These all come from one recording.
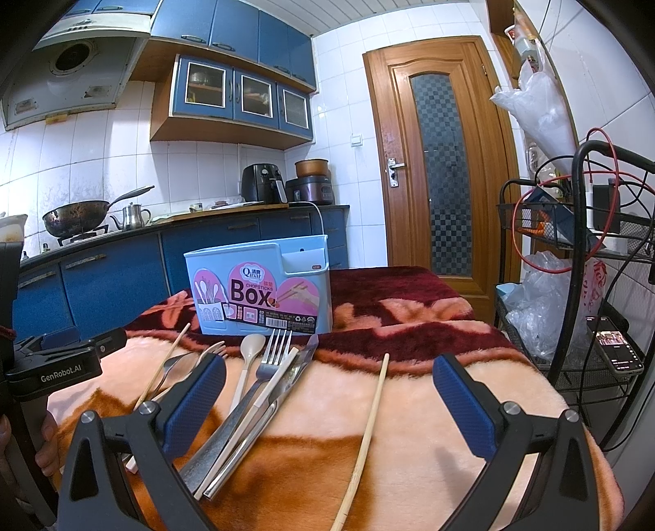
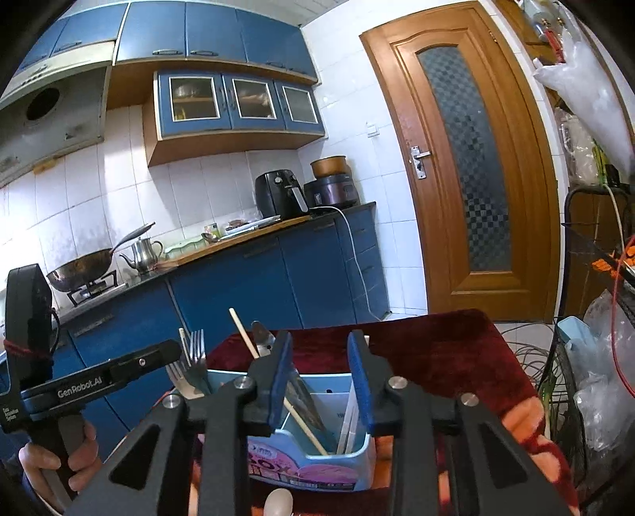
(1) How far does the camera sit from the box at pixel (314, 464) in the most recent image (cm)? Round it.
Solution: ~15 cm
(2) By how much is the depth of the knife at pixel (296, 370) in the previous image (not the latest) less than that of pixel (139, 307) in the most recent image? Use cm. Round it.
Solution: 36 cm
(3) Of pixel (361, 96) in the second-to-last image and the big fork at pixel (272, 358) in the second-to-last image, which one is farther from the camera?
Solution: pixel (361, 96) in the second-to-last image
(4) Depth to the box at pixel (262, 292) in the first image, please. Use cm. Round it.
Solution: ~29 cm
